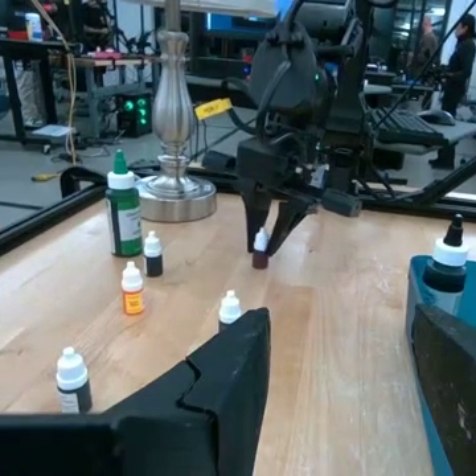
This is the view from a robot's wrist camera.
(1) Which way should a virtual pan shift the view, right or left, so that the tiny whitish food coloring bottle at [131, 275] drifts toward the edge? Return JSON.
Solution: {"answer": "right"}
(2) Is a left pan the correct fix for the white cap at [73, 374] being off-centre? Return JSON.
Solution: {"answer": "yes"}
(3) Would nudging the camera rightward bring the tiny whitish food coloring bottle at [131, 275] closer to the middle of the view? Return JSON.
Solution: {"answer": "no"}
